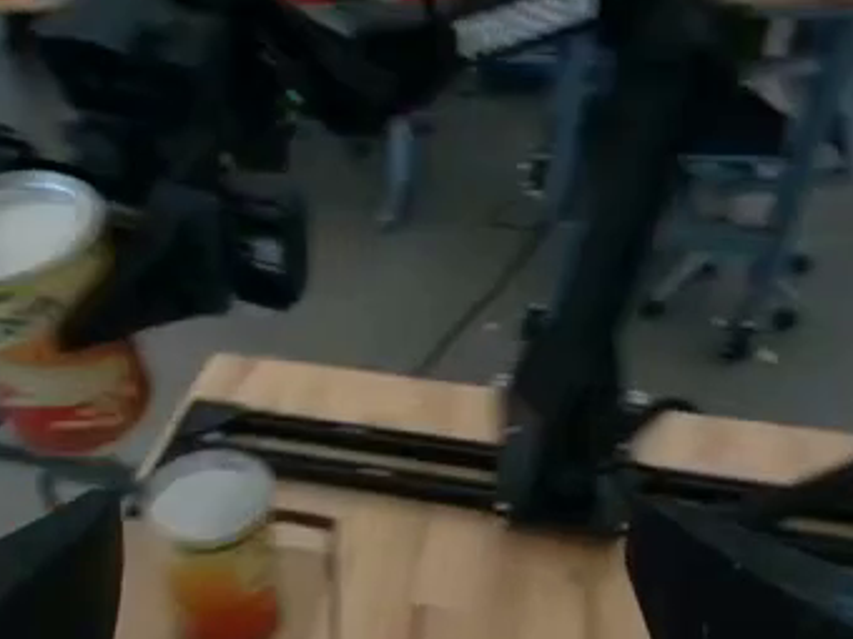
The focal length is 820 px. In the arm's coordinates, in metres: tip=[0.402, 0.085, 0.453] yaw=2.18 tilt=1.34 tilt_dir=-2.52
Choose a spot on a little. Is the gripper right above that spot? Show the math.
Little: at (26, 304)
Where the gripper would land: below the image
Offset right in the image ≈ -0.116 m
Offset up in the image ≈ 0.175 m
Image right, in the arm's axes = (cos(yaw), sin(yaw)) = (cos(2.18), sin(2.18)) = (-0.572, 0.820)
Image up, in the arm's axes = (-sin(yaw), cos(yaw)) = (-0.820, -0.572)
Move = offset right × image right + offset up × image up = -0.116 × (-0.572, 0.820) + 0.175 × (-0.820, -0.572) = (-0.077, -0.195) m
New position = tip + move = (0.402, 0.085) + (-0.077, -0.195) = (0.325, -0.110) m
Length of the move = √((-0.077)² + (-0.195)²) = 0.210 m
Lined up (within 0.02 m)? 0.210 ≥ 0.02, so no
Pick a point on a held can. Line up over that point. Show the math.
Held can: at (217, 555)
Where the gripper would land: below the image
Offset right in the image ≈ -0.070 m
Offset up in the image ≈ 0.215 m
Image right, in the arm's axes = (cos(yaw), sin(yaw)) = (cos(2.18), sin(2.18)) = (-0.572, 0.820)
Image up, in the arm's axes = (-sin(yaw), cos(yaw)) = (-0.820, -0.572)
Move = offset right × image right + offset up × image up = -0.070 × (-0.572, 0.820) + 0.215 × (-0.820, -0.572) = (-0.136, -0.180) m
New position = tip + move = (0.402, 0.085) + (-0.136, -0.180) = (0.266, -0.095) m
Length of the move = √((-0.136)² + (-0.180)²) = 0.226 m
Already lined up (within 0.02 m)? 0.226 ≥ 0.02, so no
